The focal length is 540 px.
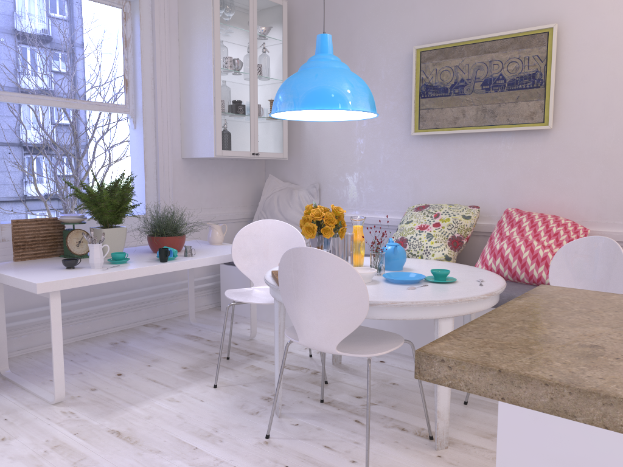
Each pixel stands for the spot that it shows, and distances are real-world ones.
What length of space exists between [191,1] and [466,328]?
378 cm

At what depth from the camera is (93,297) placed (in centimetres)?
368

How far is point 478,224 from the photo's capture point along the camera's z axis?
373cm

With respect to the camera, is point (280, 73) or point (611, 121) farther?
point (280, 73)

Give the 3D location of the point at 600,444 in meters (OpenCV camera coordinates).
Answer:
(0.36, 0.27, 0.68)

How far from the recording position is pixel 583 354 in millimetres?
813

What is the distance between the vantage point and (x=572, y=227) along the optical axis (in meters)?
3.17

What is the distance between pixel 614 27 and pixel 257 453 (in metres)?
3.03

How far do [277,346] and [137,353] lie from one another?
4.31 ft

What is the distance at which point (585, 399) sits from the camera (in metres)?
0.68

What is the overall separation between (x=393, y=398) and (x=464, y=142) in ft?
6.31

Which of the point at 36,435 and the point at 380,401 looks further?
the point at 380,401

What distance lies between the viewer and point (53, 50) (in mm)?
3562

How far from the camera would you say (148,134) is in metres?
4.04

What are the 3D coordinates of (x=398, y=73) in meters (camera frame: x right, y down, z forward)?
(0.65, -1.20, 4.04)

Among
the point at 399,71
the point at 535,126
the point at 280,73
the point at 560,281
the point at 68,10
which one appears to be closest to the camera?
the point at 560,281

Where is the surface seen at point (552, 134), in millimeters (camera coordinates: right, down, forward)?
(1518, -626, 3395)

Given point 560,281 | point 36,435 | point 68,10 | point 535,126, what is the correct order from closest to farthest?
point 36,435 → point 560,281 → point 535,126 → point 68,10

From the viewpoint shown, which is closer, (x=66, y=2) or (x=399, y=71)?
(x=66, y=2)

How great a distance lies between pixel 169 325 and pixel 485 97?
2.74 metres

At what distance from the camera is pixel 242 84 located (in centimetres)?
416

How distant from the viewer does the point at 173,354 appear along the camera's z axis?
3.35m

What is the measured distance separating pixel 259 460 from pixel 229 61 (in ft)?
9.63
